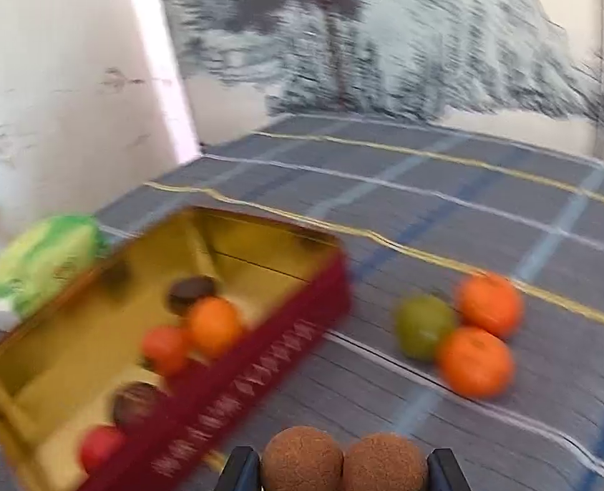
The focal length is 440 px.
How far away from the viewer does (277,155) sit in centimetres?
63.4

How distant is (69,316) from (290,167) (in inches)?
13.72

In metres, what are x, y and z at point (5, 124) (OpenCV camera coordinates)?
(-0.712, -0.334, 0.870)

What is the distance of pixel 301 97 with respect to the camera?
3.045 feet

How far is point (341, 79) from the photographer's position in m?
0.85

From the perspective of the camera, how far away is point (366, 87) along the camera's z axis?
827mm

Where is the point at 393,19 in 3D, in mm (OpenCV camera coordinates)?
(151, -420, 719)

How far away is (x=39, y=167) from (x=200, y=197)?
0.70 meters

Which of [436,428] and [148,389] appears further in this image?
[148,389]

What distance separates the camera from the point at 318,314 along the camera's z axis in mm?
264

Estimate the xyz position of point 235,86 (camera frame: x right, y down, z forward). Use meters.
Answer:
(-0.164, -0.392, 1.020)

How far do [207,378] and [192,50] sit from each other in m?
1.03

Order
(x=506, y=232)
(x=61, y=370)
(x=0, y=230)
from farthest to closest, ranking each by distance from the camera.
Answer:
(x=0, y=230) → (x=506, y=232) → (x=61, y=370)

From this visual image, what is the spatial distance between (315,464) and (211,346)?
169mm

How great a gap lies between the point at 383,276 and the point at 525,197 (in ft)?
0.68

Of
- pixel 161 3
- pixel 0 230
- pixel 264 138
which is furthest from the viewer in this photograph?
pixel 161 3

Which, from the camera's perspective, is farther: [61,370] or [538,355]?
[61,370]

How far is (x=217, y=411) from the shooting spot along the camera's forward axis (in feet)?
0.69

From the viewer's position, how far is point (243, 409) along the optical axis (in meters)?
0.23

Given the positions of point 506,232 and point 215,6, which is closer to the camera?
point 506,232

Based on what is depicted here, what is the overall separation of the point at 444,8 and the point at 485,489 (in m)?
0.73

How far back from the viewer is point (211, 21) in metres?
0.95

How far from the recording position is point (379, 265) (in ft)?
1.13
